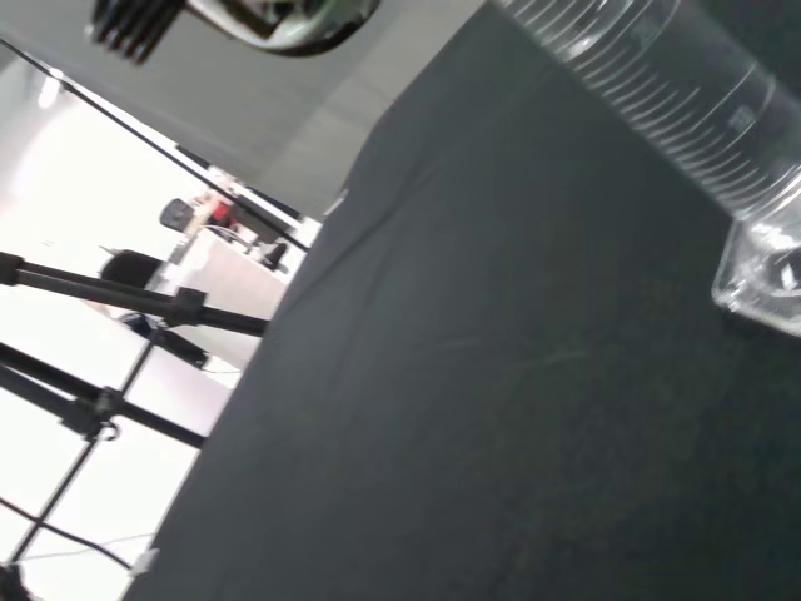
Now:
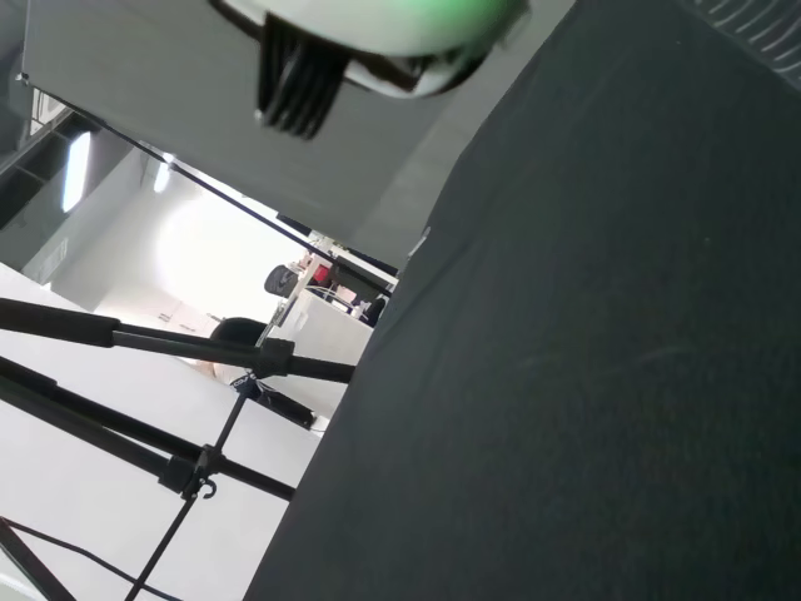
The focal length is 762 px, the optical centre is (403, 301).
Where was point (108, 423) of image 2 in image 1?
[9, 362]
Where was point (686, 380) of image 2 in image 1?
[585, 382]
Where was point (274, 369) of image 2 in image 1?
[185, 319]
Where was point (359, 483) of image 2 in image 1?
[278, 439]
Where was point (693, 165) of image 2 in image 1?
[602, 190]
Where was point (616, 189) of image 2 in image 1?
[533, 195]
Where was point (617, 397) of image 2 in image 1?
[527, 389]
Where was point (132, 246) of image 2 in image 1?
[13, 164]
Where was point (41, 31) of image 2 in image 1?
out of view
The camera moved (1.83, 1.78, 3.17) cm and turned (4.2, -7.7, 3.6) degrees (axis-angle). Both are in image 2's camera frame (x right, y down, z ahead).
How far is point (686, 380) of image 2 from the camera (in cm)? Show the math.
In image 1: (585, 382)
Lens distortion: small
Without the rotation = (585, 382) rotated by (-4.2, 7.7, -3.6) degrees = (707, 428)
Parallax in y = 428 - 380 = 48 px
Pixels from centre = 428 - 301 = 127 px
Depth = (focal length * move down - pixels from centre * move ahead) / parallax = (762 * 1.78 - 127 * 3.17) / 48 = (1356.36 - 402.59) / 48 = 953.77 / 48 = 19.9 cm
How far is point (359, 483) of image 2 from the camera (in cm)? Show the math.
In image 1: (278, 439)
Lens distortion: small
Without the rotation = (278, 439) rotated by (-4.2, 7.7, -3.6) degrees = (391, 500)
Parallax in x = 391 - 359 = 32 px
Pixels from centre = 391 - 403 = -12 px
Depth = (focal length * move right - pixels from centre * move ahead) / parallax = (762 * 1.83 - (-12) * 3.17) / 32 = (1394.46 - (-38.04)) / 32 = 1432.5 / 32 = 44.8 cm
